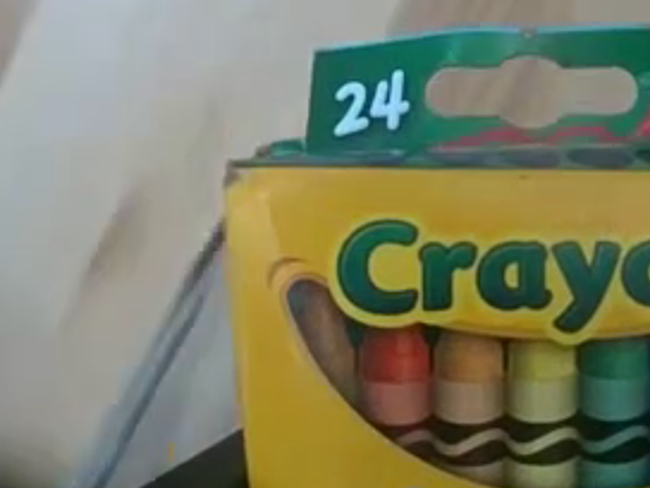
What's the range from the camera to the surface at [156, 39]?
0.246 metres.
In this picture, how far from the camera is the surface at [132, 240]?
0.260 metres.
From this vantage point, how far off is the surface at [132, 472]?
0.277 metres.
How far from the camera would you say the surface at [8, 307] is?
0.264 metres.
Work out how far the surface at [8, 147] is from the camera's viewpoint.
0.253 metres.
